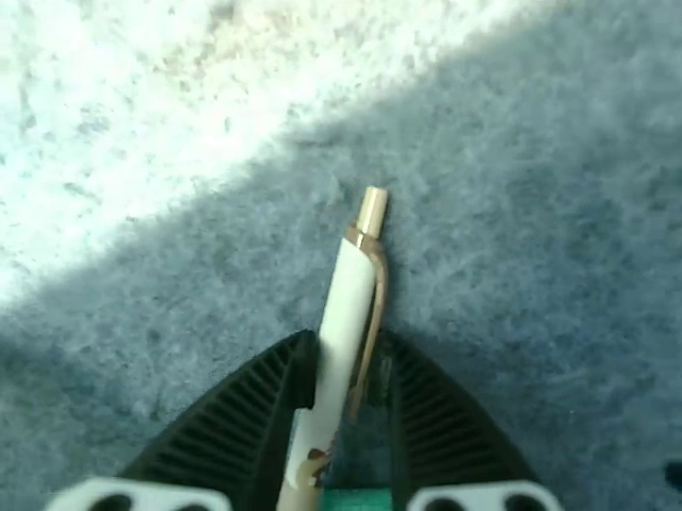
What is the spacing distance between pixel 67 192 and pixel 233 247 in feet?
0.143

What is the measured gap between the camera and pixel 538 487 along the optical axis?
0.251ft

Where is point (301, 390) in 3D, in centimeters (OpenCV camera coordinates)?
(-1.2, 3.1, 11.2)

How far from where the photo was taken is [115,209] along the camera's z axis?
0.400 ft

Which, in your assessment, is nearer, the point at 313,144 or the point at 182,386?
the point at 313,144

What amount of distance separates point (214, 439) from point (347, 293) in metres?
0.043

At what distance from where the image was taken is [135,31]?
107 mm

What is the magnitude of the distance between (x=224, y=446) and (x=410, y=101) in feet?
0.264

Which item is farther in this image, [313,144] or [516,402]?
[516,402]

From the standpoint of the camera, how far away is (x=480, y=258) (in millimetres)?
119

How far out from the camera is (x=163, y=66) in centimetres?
10.9

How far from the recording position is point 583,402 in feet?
0.433

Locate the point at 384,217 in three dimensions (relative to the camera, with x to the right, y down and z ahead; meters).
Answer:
(0.008, -0.009, 0.118)

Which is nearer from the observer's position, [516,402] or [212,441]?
[212,441]

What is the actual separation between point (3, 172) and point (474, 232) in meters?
0.119

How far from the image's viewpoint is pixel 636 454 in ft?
0.449

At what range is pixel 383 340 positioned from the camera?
11.9cm
